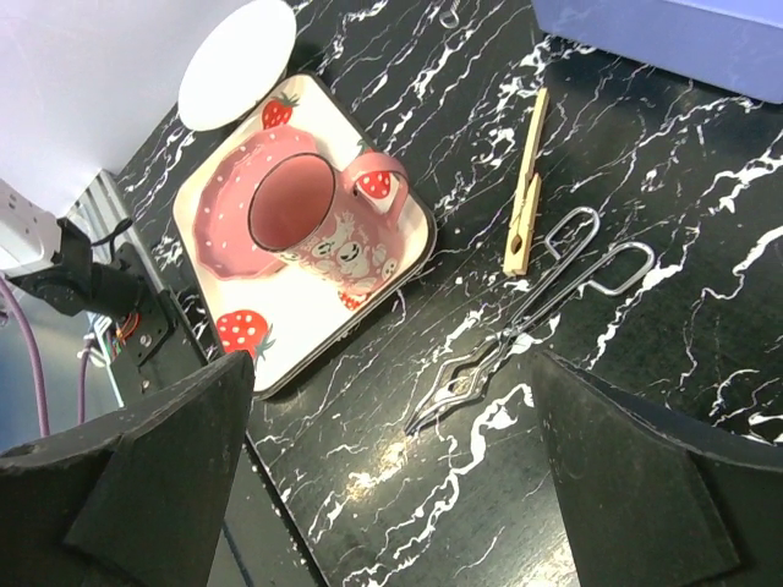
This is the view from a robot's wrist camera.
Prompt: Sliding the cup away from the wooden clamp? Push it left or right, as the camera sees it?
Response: Left.

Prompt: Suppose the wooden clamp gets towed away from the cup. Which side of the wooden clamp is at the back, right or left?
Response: Left.

